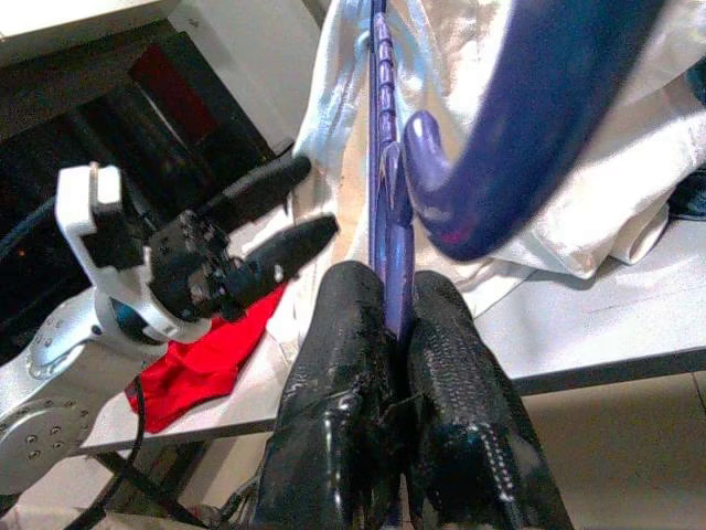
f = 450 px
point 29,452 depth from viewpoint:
26 cm
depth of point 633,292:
26 cm
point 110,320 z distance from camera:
26 cm
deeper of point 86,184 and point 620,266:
point 620,266
